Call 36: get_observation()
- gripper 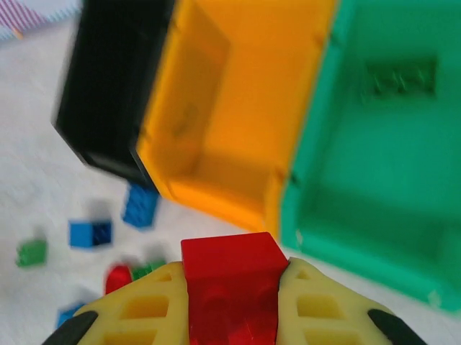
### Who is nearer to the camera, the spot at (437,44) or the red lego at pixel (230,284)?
the red lego at pixel (230,284)

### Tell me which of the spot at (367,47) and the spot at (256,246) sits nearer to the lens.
the spot at (256,246)

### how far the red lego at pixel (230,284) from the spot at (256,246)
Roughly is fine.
15 mm

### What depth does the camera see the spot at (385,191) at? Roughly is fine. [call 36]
221 mm

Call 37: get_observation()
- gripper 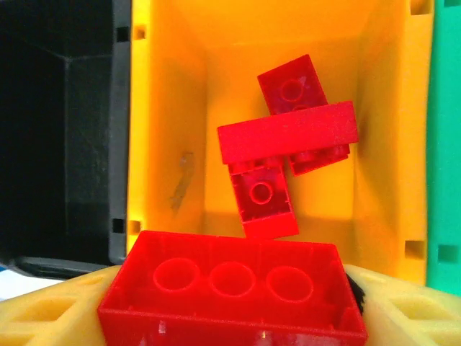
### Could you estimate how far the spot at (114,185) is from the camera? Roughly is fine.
133 mm

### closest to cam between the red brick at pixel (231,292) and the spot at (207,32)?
the red brick at pixel (231,292)

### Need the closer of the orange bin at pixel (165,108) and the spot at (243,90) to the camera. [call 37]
the orange bin at pixel (165,108)

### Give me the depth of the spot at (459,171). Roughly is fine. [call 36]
203 mm

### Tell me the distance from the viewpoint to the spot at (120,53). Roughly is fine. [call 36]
299 mm

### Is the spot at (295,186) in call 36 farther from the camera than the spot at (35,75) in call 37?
no

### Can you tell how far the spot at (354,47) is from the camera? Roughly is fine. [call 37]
170 mm

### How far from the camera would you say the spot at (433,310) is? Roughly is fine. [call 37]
68 mm

